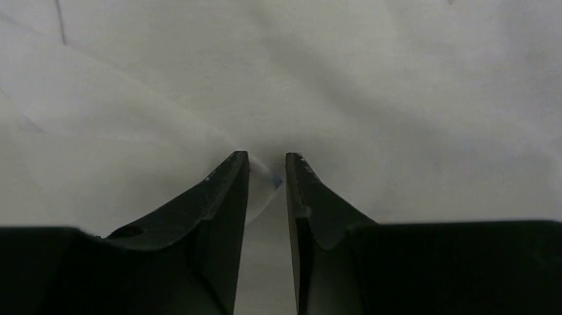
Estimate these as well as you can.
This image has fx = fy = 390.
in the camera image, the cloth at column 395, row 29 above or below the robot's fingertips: Above.
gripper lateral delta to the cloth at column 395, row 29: Right 5.0 cm.
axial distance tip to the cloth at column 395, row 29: 3.8 cm.
